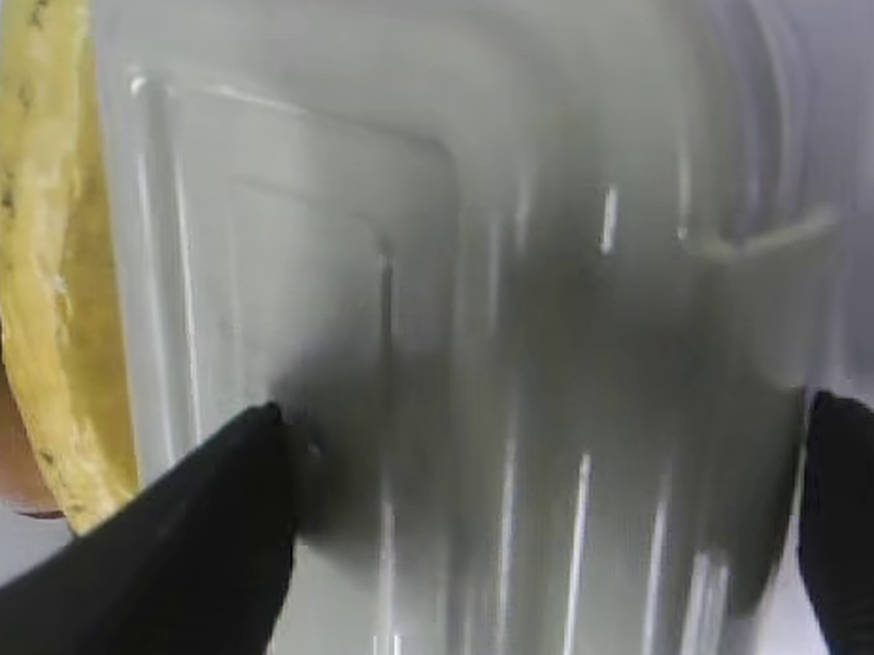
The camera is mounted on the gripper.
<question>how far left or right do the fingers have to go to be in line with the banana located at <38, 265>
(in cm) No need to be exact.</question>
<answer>The left/right gap between the gripper fingers and the banana located at <38, 265> measures 11 cm left.</answer>
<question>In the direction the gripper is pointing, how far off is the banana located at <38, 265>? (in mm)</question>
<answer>The remaining forward travel before the fingers are even with the banana located at <38, 265> is 99 mm.</answer>
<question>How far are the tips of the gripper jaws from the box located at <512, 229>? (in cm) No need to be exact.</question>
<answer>The straight-line distance between the gripper tips and the box located at <512, 229> is 4 cm.</answer>
